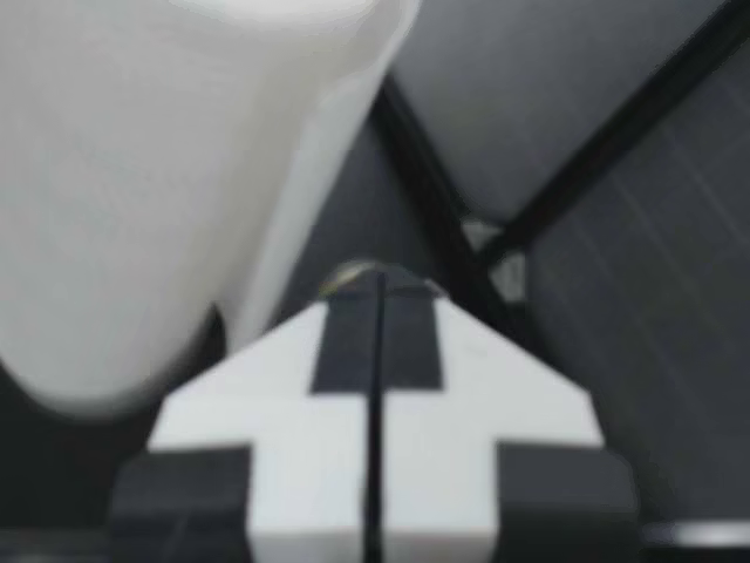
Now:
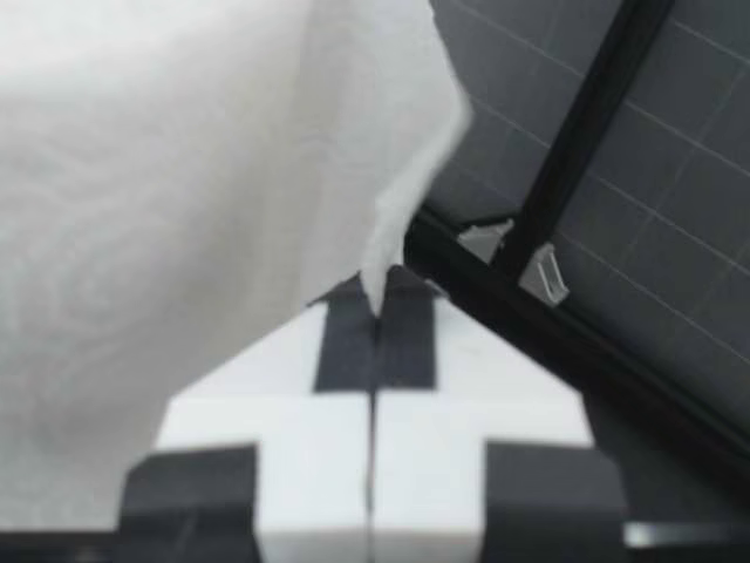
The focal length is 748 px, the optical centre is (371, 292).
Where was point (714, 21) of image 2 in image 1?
[694, 124]
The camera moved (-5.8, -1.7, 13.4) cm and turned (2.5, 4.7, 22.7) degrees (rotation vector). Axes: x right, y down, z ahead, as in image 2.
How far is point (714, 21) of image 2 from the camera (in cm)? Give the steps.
Same point in image 1: (694, 124)
Lens distortion: small
With the camera's turn undone = (694, 124) rotated by (-2.5, -4.7, -22.7) degrees = (543, 66)
Parallax in x = 543 - 714 = -171 px
Pixels from centre = 543 - 371 = 172 px
Depth = (focal length × move right - pixels from centre × move ahead) / parallax = (748 × (-5.8) - 172 × 13.4) / (-171) = (-4338.4 - 2304.8) / (-171) = -6643.2 / (-171) = 38.8 cm
